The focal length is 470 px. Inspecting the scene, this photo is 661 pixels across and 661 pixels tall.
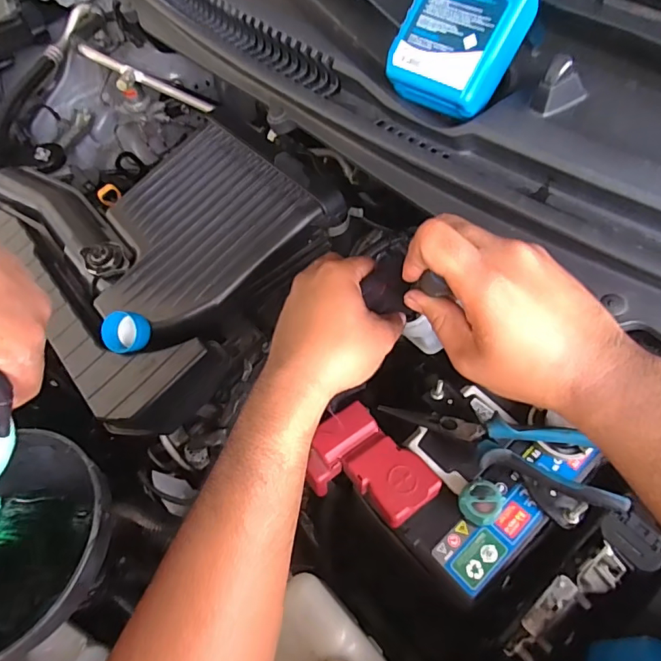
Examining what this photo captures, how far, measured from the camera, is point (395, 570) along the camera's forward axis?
1.674ft

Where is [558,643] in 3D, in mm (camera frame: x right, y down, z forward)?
(215, 295, 448)

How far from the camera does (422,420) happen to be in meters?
0.418

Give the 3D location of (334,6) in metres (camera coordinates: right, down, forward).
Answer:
(0.004, -0.324, 0.474)

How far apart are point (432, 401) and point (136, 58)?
0.866 m

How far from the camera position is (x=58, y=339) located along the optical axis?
0.500m

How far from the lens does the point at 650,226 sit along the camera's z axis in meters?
0.307

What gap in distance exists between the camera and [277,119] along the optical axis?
1.529ft

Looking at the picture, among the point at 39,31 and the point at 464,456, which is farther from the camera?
the point at 39,31

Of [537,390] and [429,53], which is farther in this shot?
[429,53]

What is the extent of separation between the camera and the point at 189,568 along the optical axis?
26.3 centimetres

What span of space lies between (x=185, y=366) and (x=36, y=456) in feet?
0.467

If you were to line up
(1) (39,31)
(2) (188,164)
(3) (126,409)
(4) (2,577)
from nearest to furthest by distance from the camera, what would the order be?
(4) (2,577) → (3) (126,409) → (2) (188,164) → (1) (39,31)

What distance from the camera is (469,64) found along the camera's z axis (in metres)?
0.321

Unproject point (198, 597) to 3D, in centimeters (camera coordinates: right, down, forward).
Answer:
(-7.1, 14.4, 25.5)

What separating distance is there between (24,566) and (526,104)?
466 millimetres

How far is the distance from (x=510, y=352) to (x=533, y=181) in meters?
0.159

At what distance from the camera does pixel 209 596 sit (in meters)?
0.256

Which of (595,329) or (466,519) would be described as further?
(466,519)

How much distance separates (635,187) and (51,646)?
1.754 feet

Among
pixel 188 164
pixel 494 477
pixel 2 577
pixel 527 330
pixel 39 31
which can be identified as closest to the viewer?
pixel 527 330

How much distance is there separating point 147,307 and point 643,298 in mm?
427

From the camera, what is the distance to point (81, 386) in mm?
468
